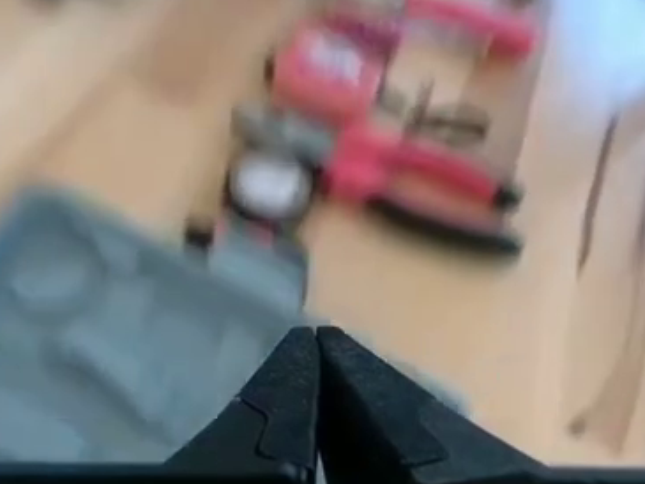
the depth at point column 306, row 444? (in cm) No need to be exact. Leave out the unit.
6
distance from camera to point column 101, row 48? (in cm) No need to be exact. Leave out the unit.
31
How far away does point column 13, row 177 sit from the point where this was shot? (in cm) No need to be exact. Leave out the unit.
25
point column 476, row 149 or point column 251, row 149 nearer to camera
point column 251, row 149
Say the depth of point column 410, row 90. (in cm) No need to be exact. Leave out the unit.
37
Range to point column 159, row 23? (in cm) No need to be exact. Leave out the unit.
34
